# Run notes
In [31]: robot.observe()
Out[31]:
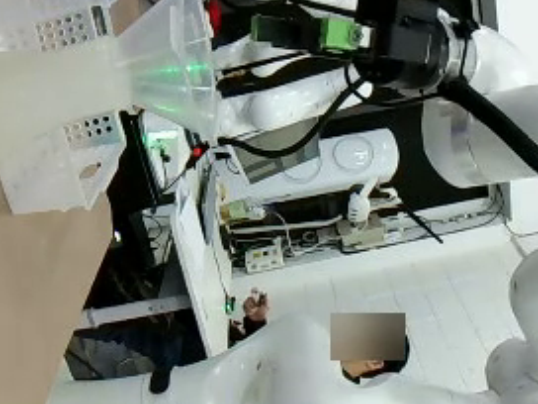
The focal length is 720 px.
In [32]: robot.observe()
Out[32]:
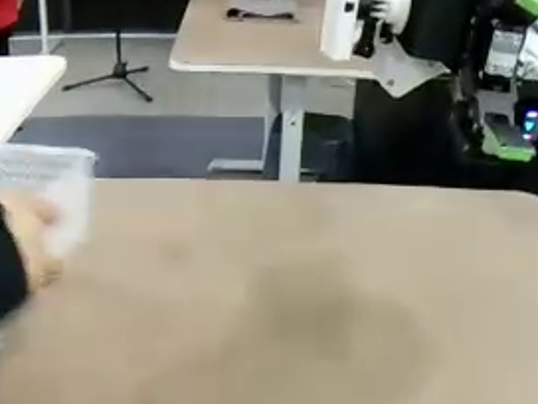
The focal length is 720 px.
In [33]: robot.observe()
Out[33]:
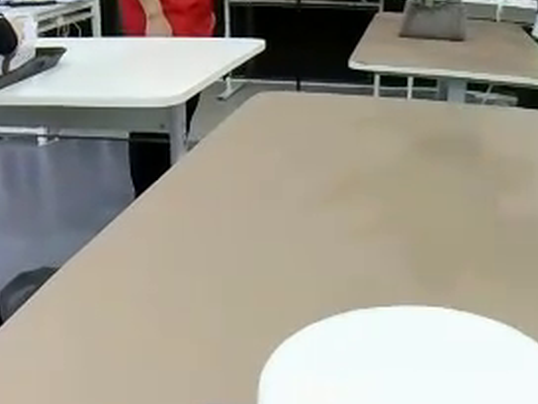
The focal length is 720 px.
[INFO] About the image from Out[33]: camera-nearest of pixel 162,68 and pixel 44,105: pixel 44,105
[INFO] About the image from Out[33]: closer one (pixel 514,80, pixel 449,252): pixel 449,252
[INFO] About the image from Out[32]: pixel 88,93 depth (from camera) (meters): 3.62
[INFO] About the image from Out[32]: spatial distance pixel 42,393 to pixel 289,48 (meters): 1.34
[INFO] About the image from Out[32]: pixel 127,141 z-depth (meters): 3.11
